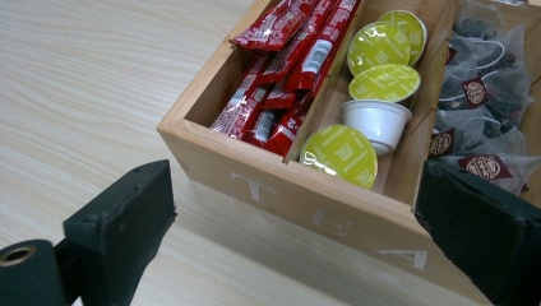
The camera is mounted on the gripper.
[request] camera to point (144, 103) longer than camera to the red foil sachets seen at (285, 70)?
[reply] Yes.
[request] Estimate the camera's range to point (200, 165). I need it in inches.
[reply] It's 7.4 in away.
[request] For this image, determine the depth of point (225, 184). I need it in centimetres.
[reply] About 20.0 cm from the camera.
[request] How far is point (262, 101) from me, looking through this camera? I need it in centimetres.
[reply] It's about 20.4 cm away.
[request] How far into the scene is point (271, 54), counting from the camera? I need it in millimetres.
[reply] Estimated at 212 mm.
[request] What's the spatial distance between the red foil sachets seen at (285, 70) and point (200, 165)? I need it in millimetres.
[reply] I'd say 86 mm.
